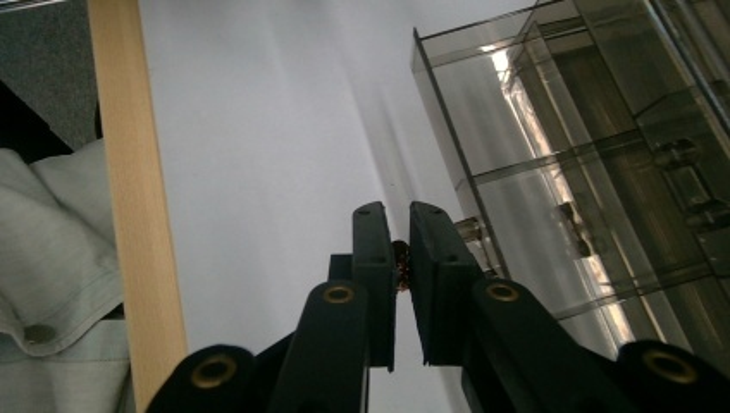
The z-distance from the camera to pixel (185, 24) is 254mm.
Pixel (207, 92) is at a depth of 241mm.
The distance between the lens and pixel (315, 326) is 62mm.
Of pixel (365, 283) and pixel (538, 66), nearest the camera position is pixel (365, 283).
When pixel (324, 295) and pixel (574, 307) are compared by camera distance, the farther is pixel (574, 307).
